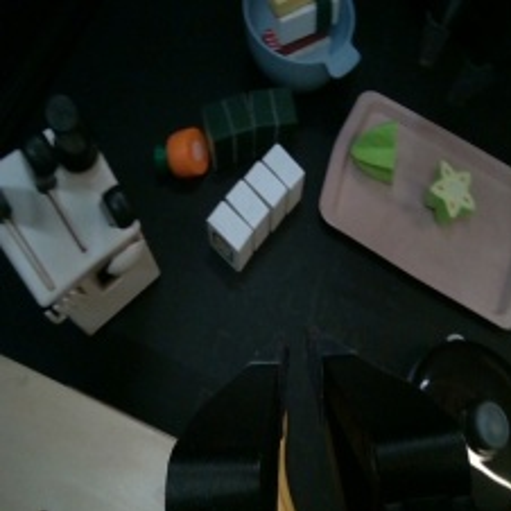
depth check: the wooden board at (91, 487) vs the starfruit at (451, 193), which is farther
The starfruit

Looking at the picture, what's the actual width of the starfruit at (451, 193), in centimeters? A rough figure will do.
4 centimeters

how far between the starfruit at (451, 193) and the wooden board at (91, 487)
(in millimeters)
328 millimeters

